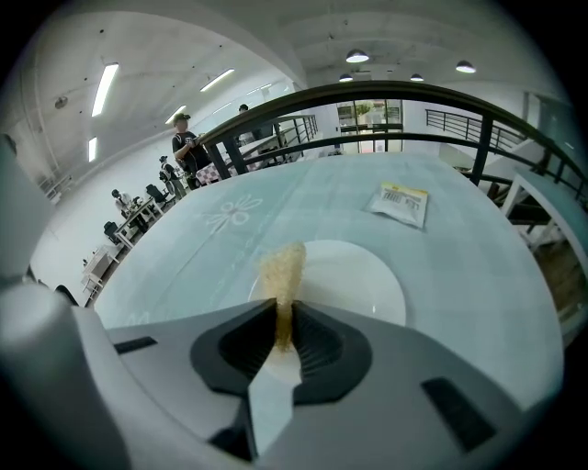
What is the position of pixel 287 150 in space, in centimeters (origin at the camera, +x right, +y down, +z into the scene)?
(0.2, -41.1, 61.4)

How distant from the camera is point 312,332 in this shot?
7.3 centimetres

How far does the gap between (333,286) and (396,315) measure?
6.5 centimetres

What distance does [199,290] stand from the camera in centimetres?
18.5

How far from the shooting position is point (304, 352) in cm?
8.0

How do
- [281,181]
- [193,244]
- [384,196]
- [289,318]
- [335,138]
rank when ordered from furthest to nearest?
[335,138]
[281,181]
[193,244]
[384,196]
[289,318]

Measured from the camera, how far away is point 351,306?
116 mm

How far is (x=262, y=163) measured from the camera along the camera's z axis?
140.4 centimetres

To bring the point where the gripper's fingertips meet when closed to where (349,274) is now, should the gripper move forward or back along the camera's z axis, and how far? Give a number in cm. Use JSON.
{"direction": "forward", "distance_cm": 3.1}

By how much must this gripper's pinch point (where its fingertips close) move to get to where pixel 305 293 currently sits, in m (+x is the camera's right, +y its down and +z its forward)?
(0.027, 0.010, 0.034)

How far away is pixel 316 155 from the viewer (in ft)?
9.928

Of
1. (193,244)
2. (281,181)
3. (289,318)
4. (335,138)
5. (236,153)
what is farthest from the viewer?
(236,153)

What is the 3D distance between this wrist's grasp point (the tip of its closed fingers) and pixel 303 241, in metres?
0.105

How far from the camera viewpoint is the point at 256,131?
2241 mm

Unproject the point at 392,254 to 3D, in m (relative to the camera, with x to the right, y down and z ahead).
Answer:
(0.125, 0.024, 0.139)

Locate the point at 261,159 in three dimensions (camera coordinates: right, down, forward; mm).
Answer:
(-134, -400, 679)

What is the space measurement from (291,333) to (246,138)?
304.7 cm

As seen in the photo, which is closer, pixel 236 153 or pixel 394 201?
pixel 394 201

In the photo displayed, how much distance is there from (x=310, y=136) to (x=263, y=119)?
13.496 ft

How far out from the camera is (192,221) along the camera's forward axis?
0.378 metres

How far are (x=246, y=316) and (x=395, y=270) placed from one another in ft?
0.499

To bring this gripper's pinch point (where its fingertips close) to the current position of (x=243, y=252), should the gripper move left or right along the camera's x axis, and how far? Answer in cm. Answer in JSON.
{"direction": "left", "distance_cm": 6.3}

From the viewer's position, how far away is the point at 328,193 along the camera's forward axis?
0.271m

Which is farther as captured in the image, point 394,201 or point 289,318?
point 394,201

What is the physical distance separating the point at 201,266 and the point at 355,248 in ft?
0.802

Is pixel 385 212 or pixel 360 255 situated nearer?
pixel 360 255

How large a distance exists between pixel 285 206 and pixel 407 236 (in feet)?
0.713
